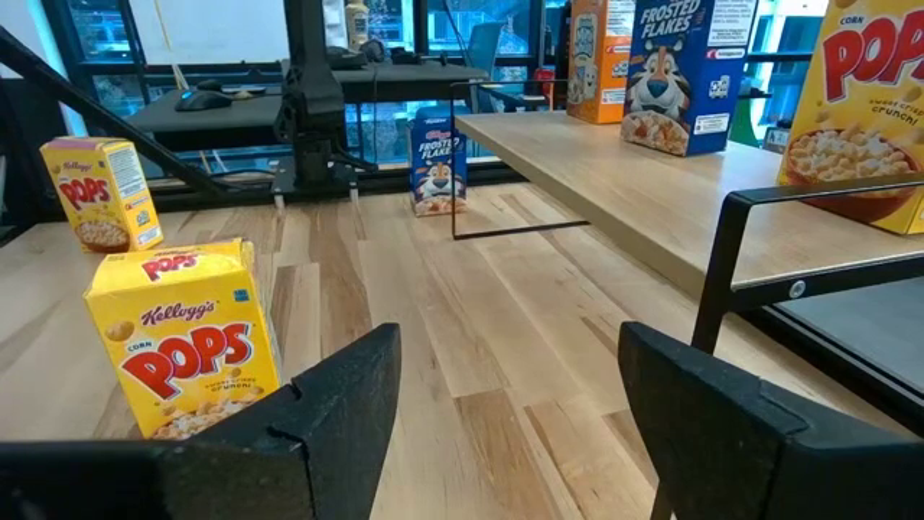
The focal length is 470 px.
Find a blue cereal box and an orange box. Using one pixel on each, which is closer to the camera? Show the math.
Blue cereal box: at (690, 33), depth: about 31.4 cm
Orange box: at (598, 44), depth: about 43.5 cm
Compare the depths: 31.4 < 43.5
Answer: blue cereal box
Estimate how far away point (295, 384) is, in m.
0.074
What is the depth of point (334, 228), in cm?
60.6
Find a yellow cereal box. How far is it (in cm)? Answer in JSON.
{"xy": [171, 298], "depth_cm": 23.0}
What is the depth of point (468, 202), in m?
0.702
